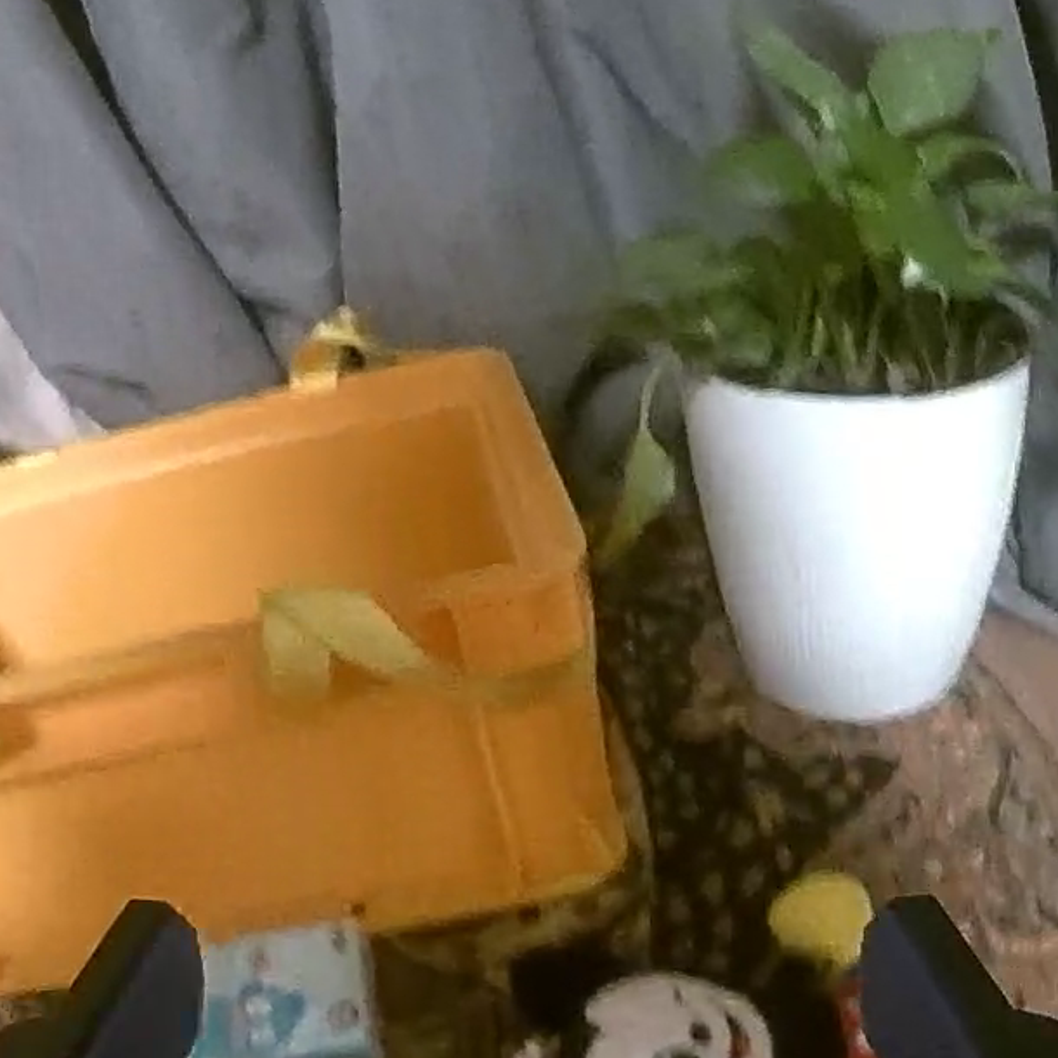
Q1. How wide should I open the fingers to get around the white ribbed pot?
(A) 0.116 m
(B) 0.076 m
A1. (A)

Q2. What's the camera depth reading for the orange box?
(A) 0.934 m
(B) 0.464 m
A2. (B)

